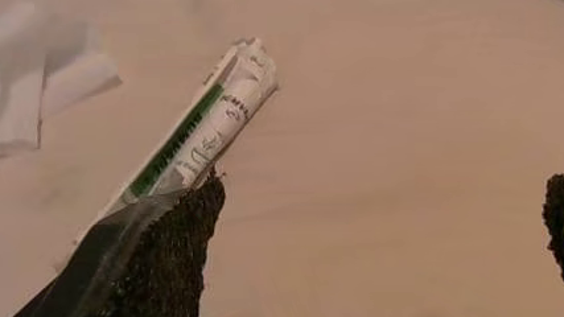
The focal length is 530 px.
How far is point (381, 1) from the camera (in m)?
0.324
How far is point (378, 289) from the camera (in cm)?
21.9
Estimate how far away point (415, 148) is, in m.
0.259
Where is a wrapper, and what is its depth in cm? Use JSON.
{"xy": [192, 141], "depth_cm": 25.0}
